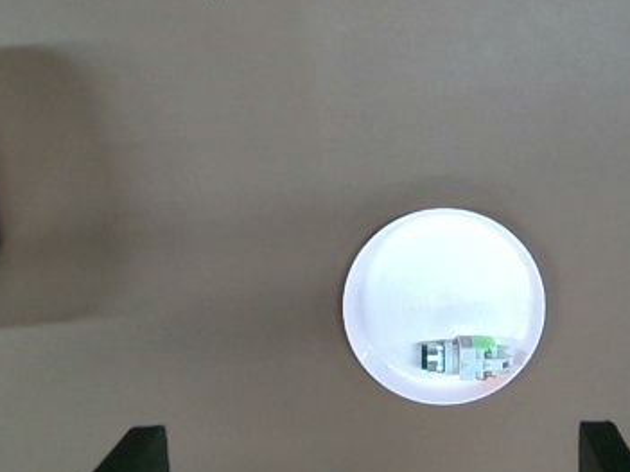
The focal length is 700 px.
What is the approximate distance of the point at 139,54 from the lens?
2.118 ft

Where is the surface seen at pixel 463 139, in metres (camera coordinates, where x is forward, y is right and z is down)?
(0.614, 0.135, -0.088)

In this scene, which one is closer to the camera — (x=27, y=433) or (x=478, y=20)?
(x=478, y=20)

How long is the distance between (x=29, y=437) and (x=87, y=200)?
24.3 cm

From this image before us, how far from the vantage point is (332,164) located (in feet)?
2.091

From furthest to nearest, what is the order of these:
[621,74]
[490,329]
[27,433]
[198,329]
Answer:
[27,433] > [198,329] > [490,329] > [621,74]

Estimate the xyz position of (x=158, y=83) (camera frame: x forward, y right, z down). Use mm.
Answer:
(648, -139, -139)

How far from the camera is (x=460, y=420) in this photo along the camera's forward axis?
0.665 m

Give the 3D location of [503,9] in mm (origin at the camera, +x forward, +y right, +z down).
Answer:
(587, 166, -200)

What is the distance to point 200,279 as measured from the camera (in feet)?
2.223

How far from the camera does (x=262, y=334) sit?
0.679 m

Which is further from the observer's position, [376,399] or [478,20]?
[376,399]

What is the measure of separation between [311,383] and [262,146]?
22.9 cm

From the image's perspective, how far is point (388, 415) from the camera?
2.215 feet

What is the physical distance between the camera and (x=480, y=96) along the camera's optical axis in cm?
60.5

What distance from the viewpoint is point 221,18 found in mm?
628

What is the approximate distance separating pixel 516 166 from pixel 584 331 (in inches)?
6.67

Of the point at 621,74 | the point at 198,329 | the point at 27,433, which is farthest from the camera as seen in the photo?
the point at 27,433

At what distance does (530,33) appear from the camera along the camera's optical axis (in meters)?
0.587

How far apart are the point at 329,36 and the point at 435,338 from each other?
0.963 ft

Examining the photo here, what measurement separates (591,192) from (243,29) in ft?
1.142

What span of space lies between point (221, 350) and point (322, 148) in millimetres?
216

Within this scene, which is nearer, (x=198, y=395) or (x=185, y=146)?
(x=185, y=146)
